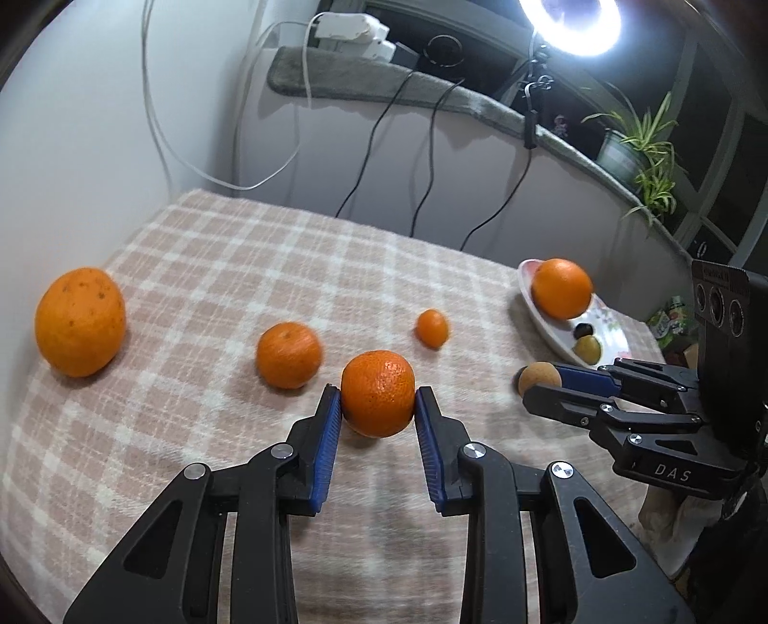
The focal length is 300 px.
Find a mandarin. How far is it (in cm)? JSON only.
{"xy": [378, 392], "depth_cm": 10.9}
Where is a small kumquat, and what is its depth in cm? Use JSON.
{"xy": [432, 328], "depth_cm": 21.5}
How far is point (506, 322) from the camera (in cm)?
27.3
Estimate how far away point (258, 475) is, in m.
0.07
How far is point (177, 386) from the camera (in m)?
0.14
